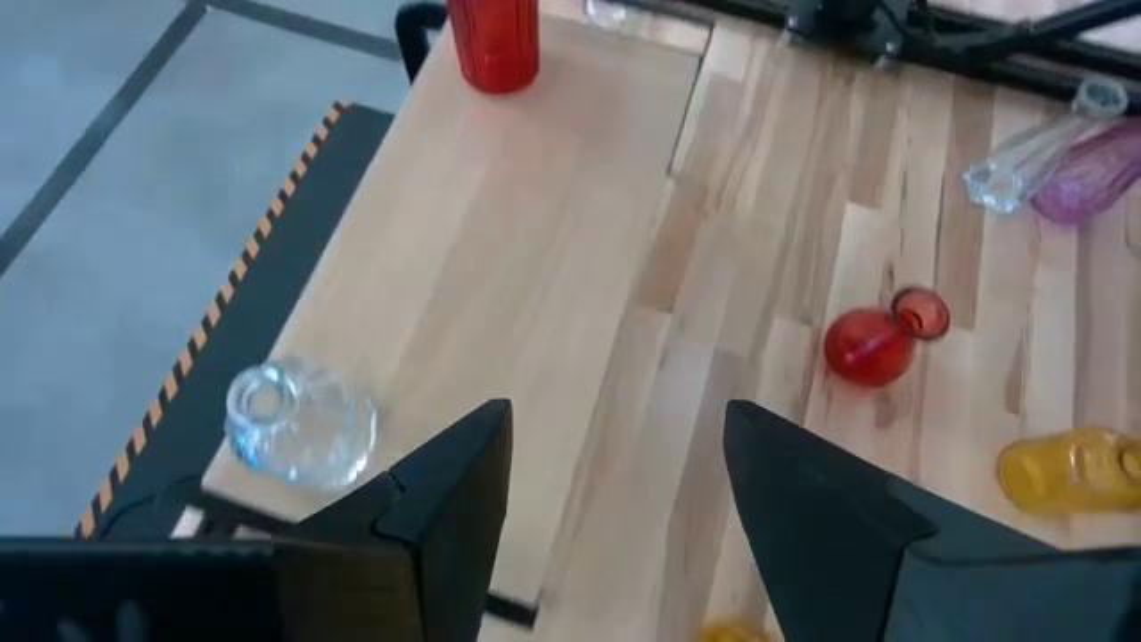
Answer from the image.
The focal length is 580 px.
To slide the pink vase at pixel (1099, 170) toward the red vase at pixel (874, 336), which way do I push it, left or right, from the camera's view?
left
If the gripper were lined up over the pink vase at pixel (1099, 170) but meant to reach the red vase at pixel (874, 336), which way should it shift in the image, right or left?
left
